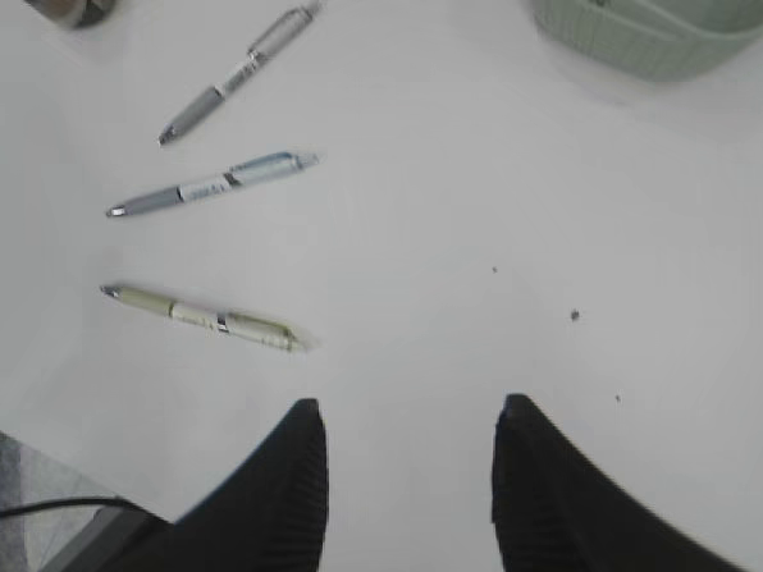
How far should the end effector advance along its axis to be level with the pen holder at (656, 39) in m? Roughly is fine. 0.26
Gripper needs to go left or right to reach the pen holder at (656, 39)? right
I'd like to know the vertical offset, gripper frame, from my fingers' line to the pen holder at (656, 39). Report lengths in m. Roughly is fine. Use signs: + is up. +0.05
